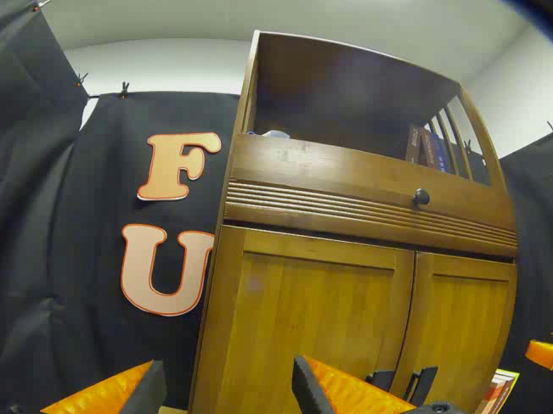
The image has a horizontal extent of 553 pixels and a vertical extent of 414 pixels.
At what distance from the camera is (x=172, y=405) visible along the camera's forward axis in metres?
0.652

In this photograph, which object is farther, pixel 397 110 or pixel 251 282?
pixel 397 110

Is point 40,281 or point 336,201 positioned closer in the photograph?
point 336,201

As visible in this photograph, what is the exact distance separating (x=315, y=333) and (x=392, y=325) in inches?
4.56

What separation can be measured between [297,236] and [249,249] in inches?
2.49

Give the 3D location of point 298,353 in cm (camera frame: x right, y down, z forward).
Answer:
(3.5, 20.5, 29.5)

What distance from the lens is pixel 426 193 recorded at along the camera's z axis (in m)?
0.370

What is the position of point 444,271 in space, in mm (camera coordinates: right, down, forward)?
(264, 99, 350)

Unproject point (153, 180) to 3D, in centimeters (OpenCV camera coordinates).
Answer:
(-41.8, -11.5, 86.5)

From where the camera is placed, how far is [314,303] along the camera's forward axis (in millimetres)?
317

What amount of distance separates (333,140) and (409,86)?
351mm

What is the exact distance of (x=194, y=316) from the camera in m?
0.747

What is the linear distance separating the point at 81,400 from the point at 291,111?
965 millimetres

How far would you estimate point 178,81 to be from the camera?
49.85 inches

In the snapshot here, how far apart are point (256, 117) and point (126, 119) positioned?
0.559 metres

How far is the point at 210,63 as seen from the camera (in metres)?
1.492

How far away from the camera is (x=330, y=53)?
633 millimetres

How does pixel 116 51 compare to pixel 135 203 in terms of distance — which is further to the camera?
pixel 116 51

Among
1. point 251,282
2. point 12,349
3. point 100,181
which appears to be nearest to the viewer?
point 251,282

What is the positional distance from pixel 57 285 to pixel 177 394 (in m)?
0.597

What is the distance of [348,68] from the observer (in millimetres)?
675

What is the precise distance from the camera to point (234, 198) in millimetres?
348

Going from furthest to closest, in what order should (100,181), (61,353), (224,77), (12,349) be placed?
(224,77)
(100,181)
(61,353)
(12,349)
